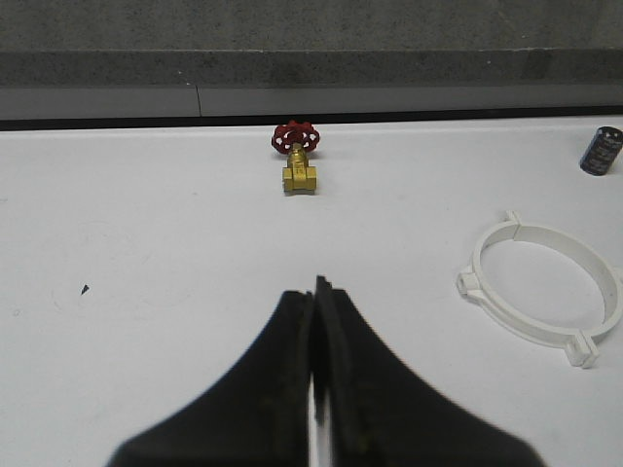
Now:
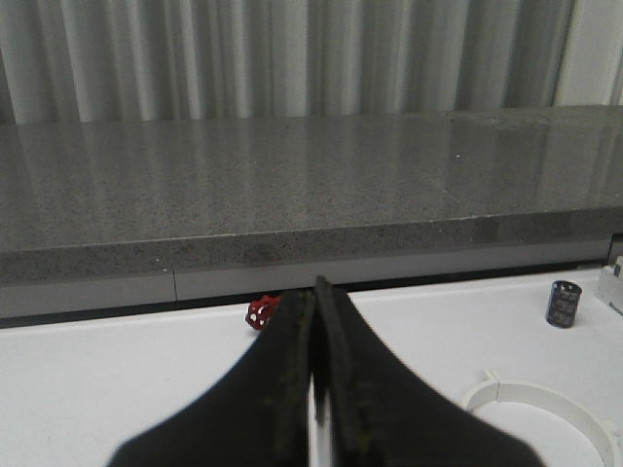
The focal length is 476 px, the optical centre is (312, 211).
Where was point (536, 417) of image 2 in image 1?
[550, 259]
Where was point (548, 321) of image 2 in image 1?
[581, 167]
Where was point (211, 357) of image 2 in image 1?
[237, 177]
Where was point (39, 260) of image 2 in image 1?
[56, 62]
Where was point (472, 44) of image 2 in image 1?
out of view
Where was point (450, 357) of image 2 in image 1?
[474, 196]
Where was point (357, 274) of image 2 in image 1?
[389, 104]
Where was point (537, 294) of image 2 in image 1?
[578, 138]
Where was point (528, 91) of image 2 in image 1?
out of view
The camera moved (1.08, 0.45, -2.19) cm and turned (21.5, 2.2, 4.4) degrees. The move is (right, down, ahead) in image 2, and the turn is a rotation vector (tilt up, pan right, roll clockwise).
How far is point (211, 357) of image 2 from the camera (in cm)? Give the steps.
Match in image 1: (237, 177)
Lens distortion: small
Without the rotation = (237, 177) rotated by (-21.5, -2.2, -4.4) degrees = (219, 368)
Disparity in y = 368 - 357 = 11 px
Pixels from centre = 368 - 211 = 157 px
Depth = (focal length * move down - pixels from centre * move ahead) / disparity = (476 * 0.45 - 157 * (-2.19)) / 11 = (214.2 - (-343.83)) / 11 = 558.03 / 11 = 50.7 cm
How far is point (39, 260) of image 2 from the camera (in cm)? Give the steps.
Match in image 1: (56, 62)
Lens distortion: small
Without the rotation = (56, 62) rotated by (-21.5, -2.2, -4.4) degrees = (38, 264)
Disparity in y = 264 - 260 = 4 px, too small to triangulate
Depth by eye ≈ 52.4 cm
